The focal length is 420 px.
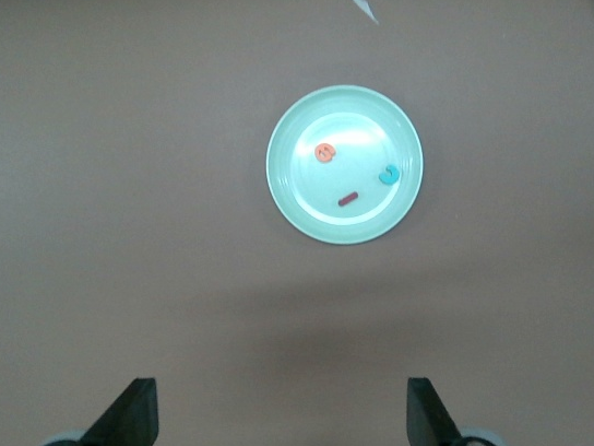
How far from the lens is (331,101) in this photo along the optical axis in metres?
0.541

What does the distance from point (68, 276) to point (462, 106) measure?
23.01 inches

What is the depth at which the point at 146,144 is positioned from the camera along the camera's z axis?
0.578 metres

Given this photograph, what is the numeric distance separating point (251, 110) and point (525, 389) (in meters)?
0.527

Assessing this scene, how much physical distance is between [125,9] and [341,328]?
1.690ft

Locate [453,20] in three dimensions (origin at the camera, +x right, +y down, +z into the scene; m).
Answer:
(0.199, -0.258, 0.531)

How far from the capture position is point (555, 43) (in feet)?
1.716

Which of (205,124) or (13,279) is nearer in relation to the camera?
(205,124)

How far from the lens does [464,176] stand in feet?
1.790

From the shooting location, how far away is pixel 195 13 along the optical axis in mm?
559

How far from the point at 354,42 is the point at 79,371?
59.5cm

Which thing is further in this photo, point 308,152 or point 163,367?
point 163,367

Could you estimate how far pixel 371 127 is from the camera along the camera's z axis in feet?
1.787

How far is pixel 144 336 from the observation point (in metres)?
0.600

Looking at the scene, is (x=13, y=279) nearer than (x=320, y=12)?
No

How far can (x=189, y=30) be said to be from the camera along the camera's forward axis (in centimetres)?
56.1

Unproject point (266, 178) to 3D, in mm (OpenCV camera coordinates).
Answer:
(-40, -59, 568)

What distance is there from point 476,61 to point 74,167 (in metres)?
0.554

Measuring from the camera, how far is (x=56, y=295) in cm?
60.6

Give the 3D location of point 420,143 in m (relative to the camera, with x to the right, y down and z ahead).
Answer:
(0.161, -0.103, 0.547)

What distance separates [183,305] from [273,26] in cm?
39.2
